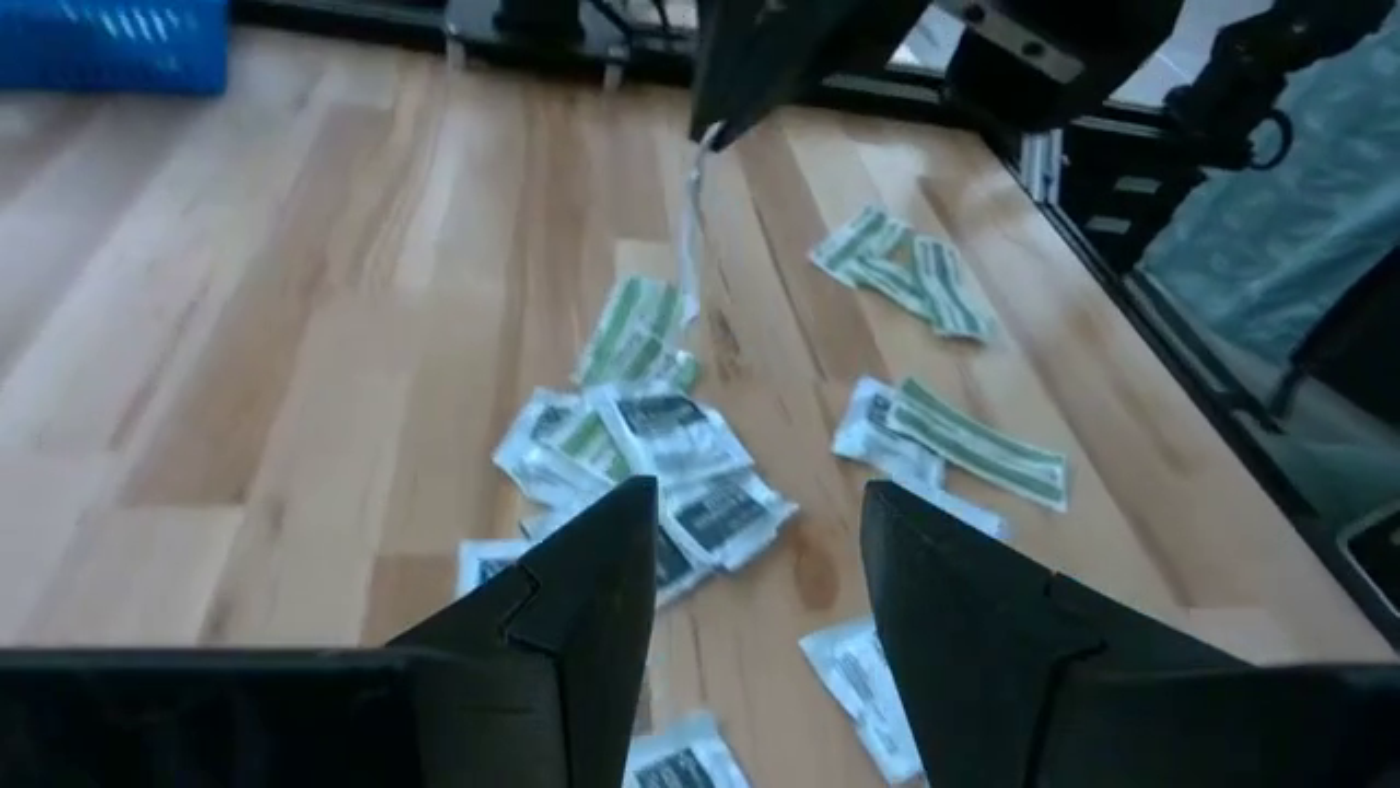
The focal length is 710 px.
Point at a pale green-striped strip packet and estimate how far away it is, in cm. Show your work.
Pixel: (1013, 462)
Endpoints: (896, 403), (1066, 488)
Span in the image = √((1066 - 896)² + (488 - 403)²) = 190 px
Real span ≈ 8.7 cm
Distance from the camera = focal length × real span / span in the image = 710 × 8.7 / 190 = 32.5 cm
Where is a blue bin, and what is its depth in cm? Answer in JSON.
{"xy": [79, 44], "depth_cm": 36.1}
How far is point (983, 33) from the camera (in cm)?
20.5
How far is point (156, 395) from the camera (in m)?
0.258
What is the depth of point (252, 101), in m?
0.406
